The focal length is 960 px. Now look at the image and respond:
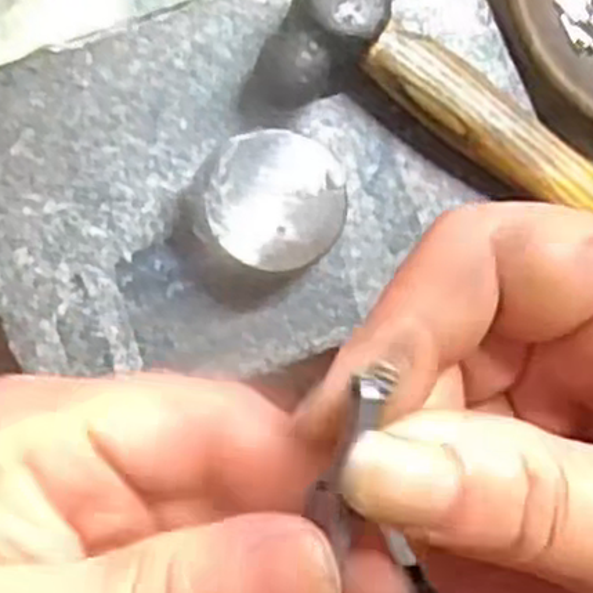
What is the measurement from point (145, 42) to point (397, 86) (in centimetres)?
6.6

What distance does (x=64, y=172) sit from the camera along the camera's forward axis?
24.1 cm

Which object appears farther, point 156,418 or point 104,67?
point 104,67

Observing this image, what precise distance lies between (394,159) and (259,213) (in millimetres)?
46

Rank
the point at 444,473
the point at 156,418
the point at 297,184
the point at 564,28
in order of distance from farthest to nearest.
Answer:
the point at 564,28
the point at 297,184
the point at 156,418
the point at 444,473

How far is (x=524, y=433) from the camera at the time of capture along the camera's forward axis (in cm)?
14.5

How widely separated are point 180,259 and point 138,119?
0.123ft

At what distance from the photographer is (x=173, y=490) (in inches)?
6.59

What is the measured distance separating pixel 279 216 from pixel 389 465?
100 millimetres

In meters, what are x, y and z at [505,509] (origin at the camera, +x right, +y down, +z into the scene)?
(0.030, 0.031, 0.141)

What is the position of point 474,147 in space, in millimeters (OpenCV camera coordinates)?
(45, -37, 242)

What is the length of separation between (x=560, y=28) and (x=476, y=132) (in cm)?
9.8

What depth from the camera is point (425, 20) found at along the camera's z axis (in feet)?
0.834

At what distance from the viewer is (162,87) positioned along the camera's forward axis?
246 millimetres

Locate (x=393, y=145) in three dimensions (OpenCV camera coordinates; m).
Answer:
(0.025, -0.039, 0.252)

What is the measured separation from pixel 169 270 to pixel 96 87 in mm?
51

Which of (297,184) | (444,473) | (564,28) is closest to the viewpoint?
(444,473)

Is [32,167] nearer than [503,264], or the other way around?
[503,264]

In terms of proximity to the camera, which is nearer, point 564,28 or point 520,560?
point 520,560

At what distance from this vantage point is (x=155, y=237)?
0.244 metres

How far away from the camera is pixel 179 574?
14.8 cm

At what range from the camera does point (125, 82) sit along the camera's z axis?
24.5cm

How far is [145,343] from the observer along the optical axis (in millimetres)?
242
